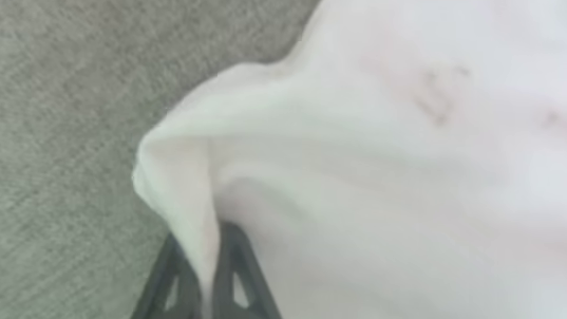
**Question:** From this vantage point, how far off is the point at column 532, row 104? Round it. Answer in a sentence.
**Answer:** The estimated depth of the point at column 532, row 104 from the camera is 11 centimeters.

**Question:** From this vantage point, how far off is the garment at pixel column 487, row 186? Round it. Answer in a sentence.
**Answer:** The estimated depth of the garment at pixel column 487, row 186 from the camera is 10 centimeters.

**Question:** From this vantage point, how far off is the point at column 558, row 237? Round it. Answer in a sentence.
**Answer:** The estimated depth of the point at column 558, row 237 from the camera is 11 centimeters.

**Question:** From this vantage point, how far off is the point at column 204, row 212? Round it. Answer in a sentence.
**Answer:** The estimated depth of the point at column 204, row 212 from the camera is 10 centimeters.

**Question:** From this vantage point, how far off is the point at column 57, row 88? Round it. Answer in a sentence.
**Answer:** The estimated depth of the point at column 57, row 88 from the camera is 10 centimeters.

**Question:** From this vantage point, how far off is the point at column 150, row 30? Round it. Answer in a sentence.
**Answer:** The estimated depth of the point at column 150, row 30 from the camera is 10 centimeters.

